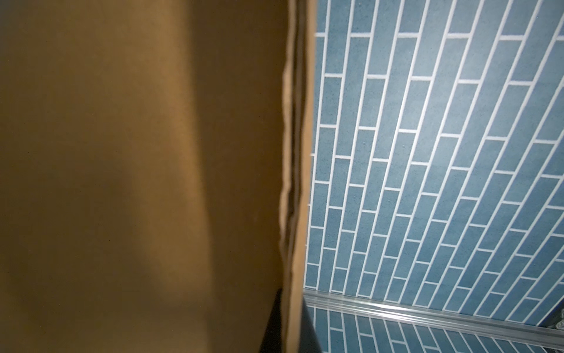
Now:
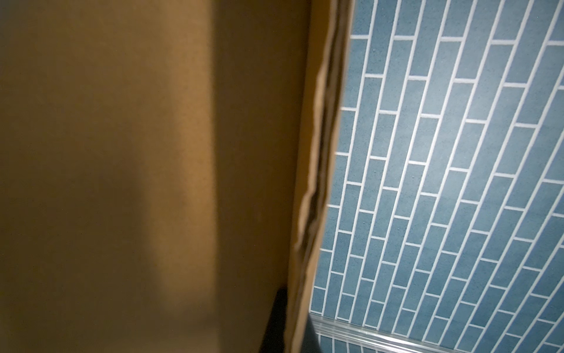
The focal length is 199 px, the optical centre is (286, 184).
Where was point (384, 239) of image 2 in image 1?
[375, 212]
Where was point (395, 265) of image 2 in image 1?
[386, 236]
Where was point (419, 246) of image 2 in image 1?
[410, 216]
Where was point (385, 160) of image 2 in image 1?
[374, 130]
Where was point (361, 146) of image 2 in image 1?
[349, 117]
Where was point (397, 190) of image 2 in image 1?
[388, 161]
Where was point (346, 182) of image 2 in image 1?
[335, 156]
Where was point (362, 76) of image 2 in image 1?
[347, 37]
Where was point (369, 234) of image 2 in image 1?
[360, 208]
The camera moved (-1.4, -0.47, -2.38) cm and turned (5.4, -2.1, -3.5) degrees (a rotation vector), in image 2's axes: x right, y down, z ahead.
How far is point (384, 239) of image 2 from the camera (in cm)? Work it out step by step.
Same point in image 1: (375, 212)
Lens distortion: small
With the camera's turn undone = (375, 212) rotated by (-5.4, 2.1, 3.5) degrees = (383, 238)
Parallax in x = 383 - 384 = -1 px, too small to triangulate
Depth by eye ~ 50.6 cm
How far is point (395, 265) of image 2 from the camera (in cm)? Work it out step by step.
Same point in image 1: (386, 236)
Lens distortion: small, but non-square pixels can throw off triangulation
Depth by eye ~ 52.2 cm
